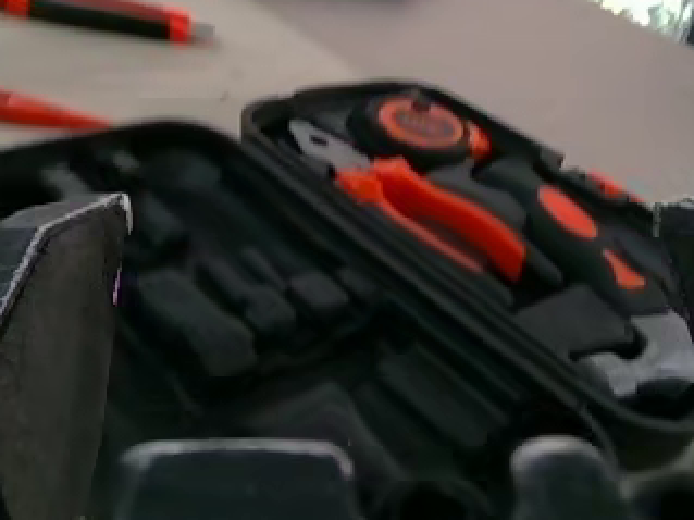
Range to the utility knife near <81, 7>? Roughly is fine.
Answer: About 51cm
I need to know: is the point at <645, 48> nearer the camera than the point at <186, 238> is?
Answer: No
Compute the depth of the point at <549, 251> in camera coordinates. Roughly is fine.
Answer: About 37cm
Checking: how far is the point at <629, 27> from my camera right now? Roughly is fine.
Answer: About 81cm
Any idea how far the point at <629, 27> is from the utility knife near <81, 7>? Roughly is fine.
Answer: About 53cm
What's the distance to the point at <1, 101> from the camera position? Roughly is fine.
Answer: About 40cm
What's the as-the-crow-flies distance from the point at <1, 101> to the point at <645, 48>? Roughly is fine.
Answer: About 57cm
